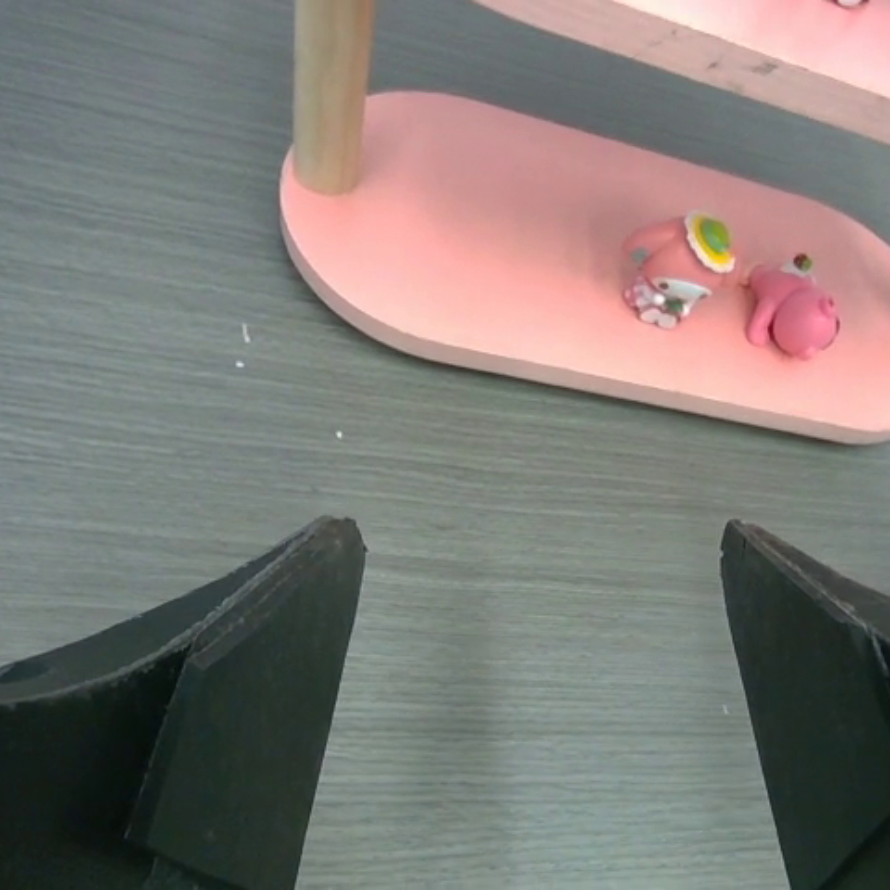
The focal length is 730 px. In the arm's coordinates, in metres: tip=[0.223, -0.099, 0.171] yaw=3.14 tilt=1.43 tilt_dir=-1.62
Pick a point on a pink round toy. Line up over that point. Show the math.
Pink round toy: pixel (796, 314)
Going straight down, the gripper lands at: (417, 704)
Gap right in the picture ≈ 0.167 m
Gap up in the picture ≈ 0.189 m
Picture right, in the arm's axes = (cos(yaw), sin(yaw)) = (cos(3.14), sin(3.14)) = (-1.000, 0.002)
Picture up, in the arm's axes = (-sin(yaw), cos(yaw)) = (-0.002, -1.000)
Move = gap right * picture right + gap up * picture up = 0.167 * (-1.000, 0.002) + 0.189 * (-0.002, -1.000) = (-0.167, -0.189) m
Goal = tip + move = (0.223, -0.099) + (-0.167, -0.189) = (0.056, -0.288) m
Distance to move = sqrt((-0.167)^2 + (-0.189)^2) = 0.252 m
Lined up already (within 0.02 m)? 0.252 >= 0.02, so no
